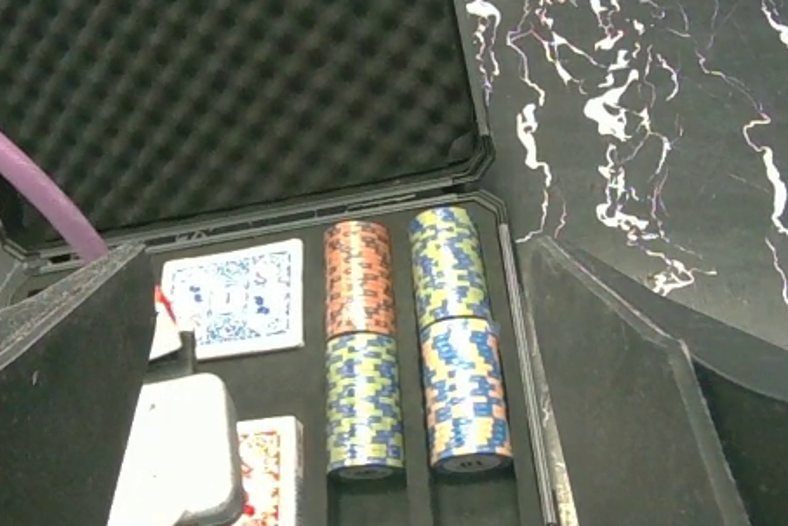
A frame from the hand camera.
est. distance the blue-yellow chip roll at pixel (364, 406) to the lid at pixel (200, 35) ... 0.247m.
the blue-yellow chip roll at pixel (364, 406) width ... 0.036m.
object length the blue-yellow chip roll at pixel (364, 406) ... 0.070m.
